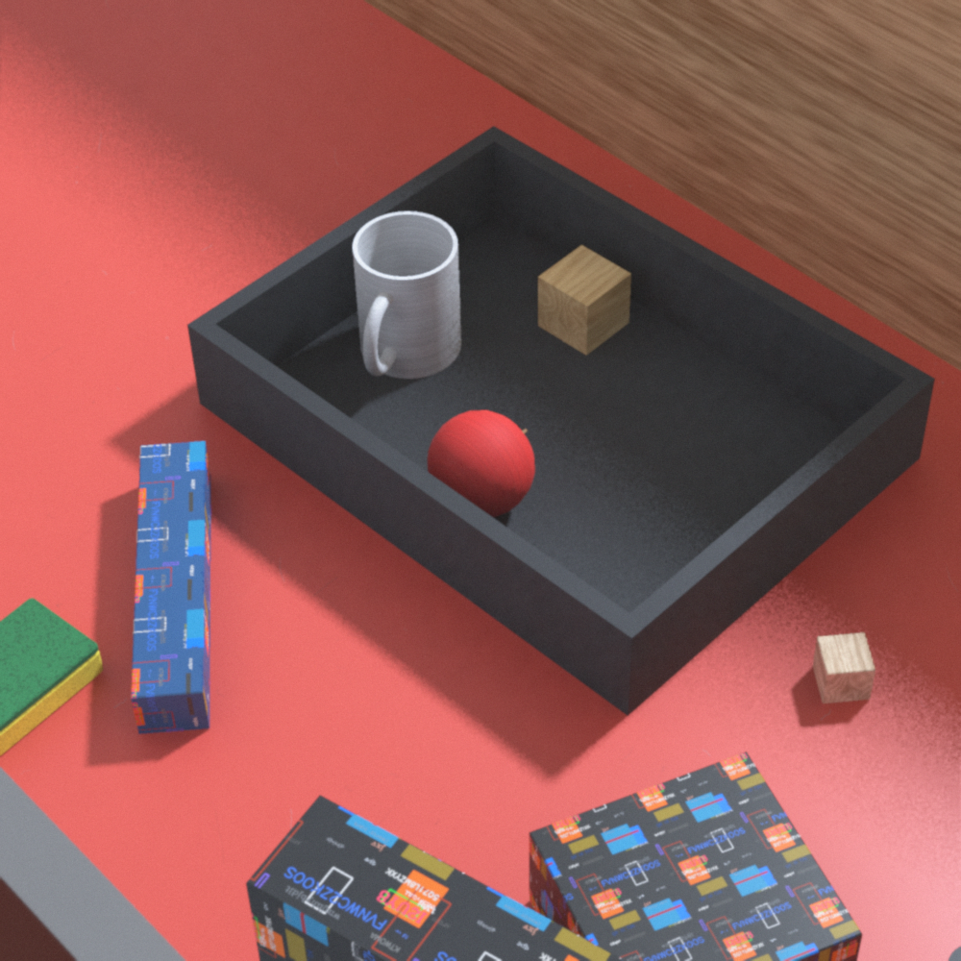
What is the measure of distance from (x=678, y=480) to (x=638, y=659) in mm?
199

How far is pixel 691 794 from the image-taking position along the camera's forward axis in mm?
1174

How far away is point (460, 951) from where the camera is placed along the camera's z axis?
3.081ft

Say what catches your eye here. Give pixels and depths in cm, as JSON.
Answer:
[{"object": "cube", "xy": [583, 299], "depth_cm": 148.7}, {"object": "block", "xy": [844, 668], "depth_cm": 128.3}]

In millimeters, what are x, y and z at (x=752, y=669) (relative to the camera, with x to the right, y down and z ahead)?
(169, 117, 1321)

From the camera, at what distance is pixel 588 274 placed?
1.505m

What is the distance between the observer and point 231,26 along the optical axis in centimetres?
181.0

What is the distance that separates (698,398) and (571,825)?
1.372ft

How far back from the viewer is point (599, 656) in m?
1.283

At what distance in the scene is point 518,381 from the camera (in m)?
1.498

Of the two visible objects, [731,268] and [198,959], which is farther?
[731,268]

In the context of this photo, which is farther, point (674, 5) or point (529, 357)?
point (674, 5)

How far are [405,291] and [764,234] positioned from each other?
531 millimetres

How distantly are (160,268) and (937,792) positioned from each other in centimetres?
70.3

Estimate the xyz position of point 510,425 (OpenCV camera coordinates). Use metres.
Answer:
(0.020, -0.036, 1.378)

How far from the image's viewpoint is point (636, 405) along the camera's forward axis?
148.0 centimetres

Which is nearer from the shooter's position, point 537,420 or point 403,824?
point 403,824

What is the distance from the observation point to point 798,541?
1.357 metres
